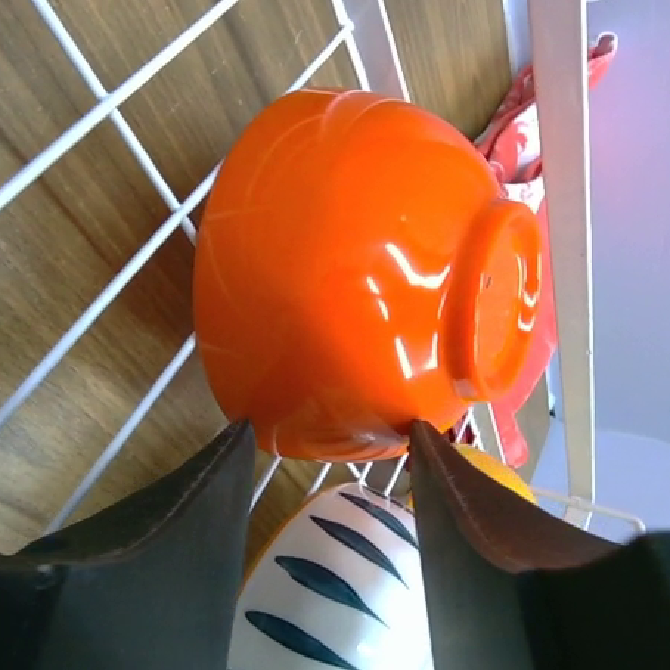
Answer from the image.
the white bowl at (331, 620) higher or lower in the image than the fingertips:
Lower.
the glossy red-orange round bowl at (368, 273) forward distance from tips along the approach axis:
0.5 inches.
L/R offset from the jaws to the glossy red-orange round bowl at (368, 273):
Right 0.4 inches.
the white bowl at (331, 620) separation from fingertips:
2.1 inches.
